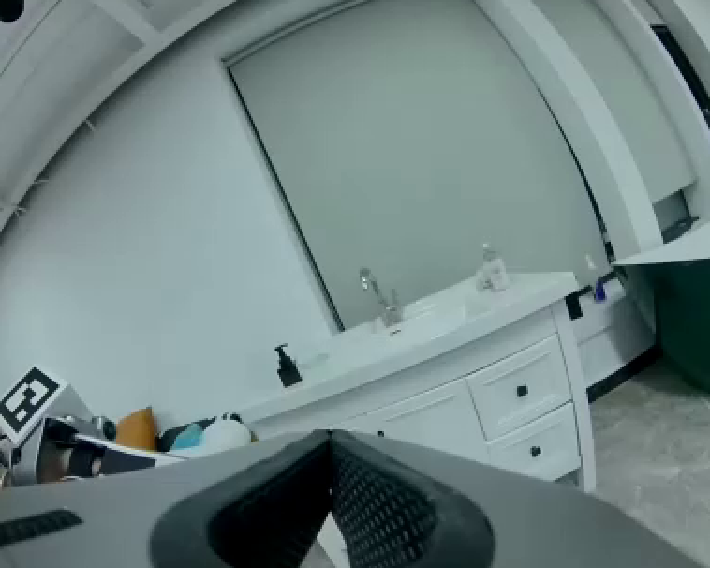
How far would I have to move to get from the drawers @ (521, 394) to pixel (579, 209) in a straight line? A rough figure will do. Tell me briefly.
approx 1.2 metres
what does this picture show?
it shows a white cabinet with a sink, a faucet and pump bottles on top, with a black and grey gripper in front and some clutter off to the left.
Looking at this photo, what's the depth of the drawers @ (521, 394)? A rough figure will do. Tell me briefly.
Estimated at 0.7 metres.
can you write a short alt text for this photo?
a tilted wide-angle view of a white vanity with a sink and faucet, seen from behind a gripper.
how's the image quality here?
it's evenly lit but a bit soft, with a cool greenish tint and strong fisheye distortion.
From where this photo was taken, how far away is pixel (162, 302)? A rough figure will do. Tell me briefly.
Pixel (162, 302) sits about 1.3 metres away.
